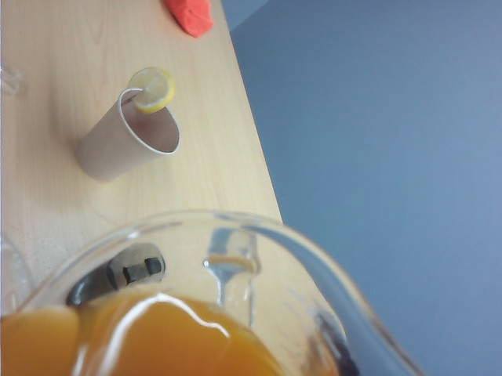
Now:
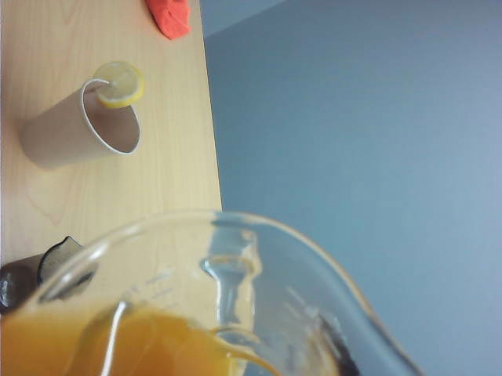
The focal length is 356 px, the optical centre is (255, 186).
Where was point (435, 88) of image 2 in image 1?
[485, 24]
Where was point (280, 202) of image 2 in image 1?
[335, 178]
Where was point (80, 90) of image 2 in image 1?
[117, 102]
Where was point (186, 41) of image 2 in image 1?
[211, 36]
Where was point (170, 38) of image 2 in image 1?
[196, 36]
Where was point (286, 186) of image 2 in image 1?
[339, 161]
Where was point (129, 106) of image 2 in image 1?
[165, 108]
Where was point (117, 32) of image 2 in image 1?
[144, 41]
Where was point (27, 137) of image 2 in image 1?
[82, 155]
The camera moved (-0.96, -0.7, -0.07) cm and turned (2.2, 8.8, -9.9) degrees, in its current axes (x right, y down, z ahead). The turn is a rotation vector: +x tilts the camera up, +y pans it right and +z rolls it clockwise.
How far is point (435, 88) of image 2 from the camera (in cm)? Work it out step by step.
In image 1: (485, 24)
Lens distortion: small
Corrected for the turn = (485, 24) rotated by (-2.2, -8.8, 9.9) degrees = (432, 86)
Parallax in x = 432 − 435 = -3 px, too small to triangulate
Estimated depth ≈ 170.0 cm
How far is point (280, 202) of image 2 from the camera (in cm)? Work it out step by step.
In image 1: (335, 178)
Lens distortion: small
Corrected for the turn = (335, 178) rotated by (-2.2, -8.8, 9.9) degrees = (278, 201)
Parallax in x = 278 − 280 = -2 px, too small to triangulate
Estimated depth ≈ 186.3 cm
